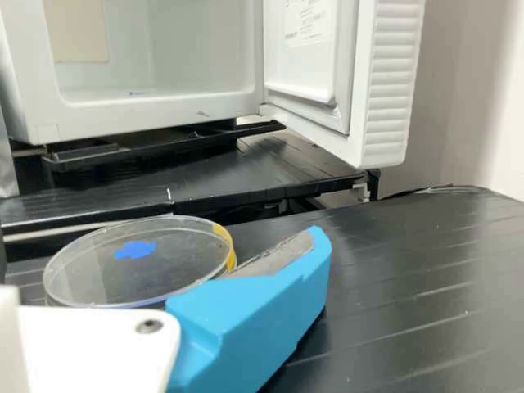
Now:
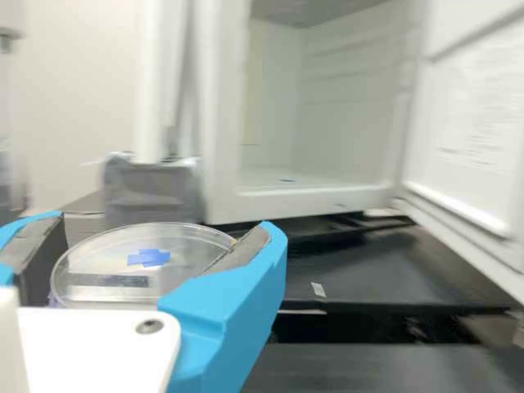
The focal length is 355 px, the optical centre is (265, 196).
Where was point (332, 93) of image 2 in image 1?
out of view
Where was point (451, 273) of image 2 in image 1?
[305, 161]
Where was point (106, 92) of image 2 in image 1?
out of view
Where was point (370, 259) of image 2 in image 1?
[232, 161]
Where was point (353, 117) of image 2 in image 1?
[207, 19]
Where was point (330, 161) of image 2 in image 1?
[193, 74]
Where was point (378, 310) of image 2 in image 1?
[230, 201]
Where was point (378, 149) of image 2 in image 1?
[236, 52]
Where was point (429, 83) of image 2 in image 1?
out of view
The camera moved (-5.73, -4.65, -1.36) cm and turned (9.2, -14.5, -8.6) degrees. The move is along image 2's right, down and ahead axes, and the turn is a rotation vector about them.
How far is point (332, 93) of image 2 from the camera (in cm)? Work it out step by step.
Same point in image 1: out of view, so can't triangulate
Depth ≈ 65.1 cm
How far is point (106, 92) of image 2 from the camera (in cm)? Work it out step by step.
Same point in image 1: out of view, so can't triangulate
Depth ≈ 117.5 cm
